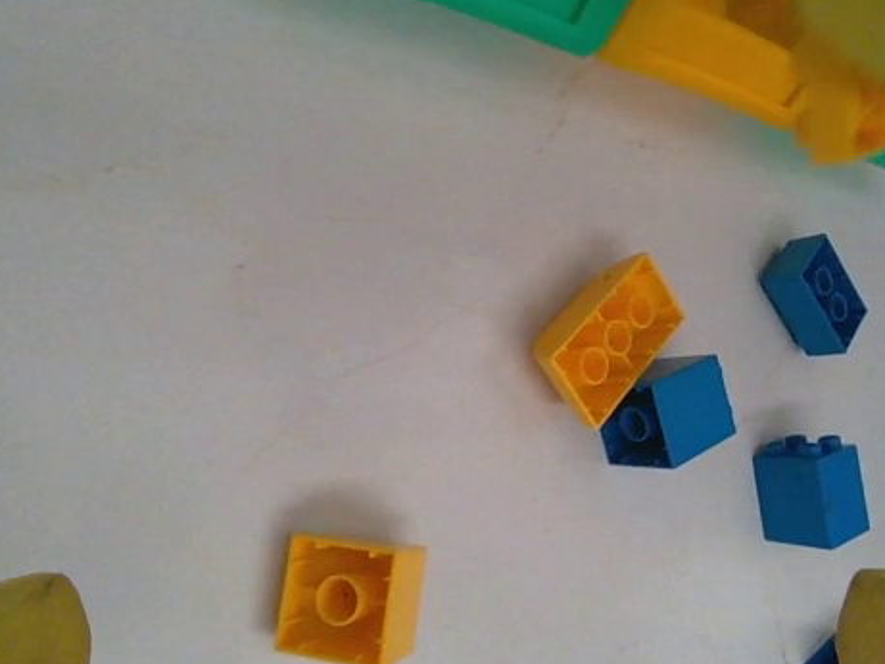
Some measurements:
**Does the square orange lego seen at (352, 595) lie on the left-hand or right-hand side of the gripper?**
Left, that's it.

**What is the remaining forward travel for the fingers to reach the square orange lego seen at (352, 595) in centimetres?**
About 8.6 cm, forward only.

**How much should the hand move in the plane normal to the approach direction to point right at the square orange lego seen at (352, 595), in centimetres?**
The gripper should go 2.9 cm left and 8.3 cm down.

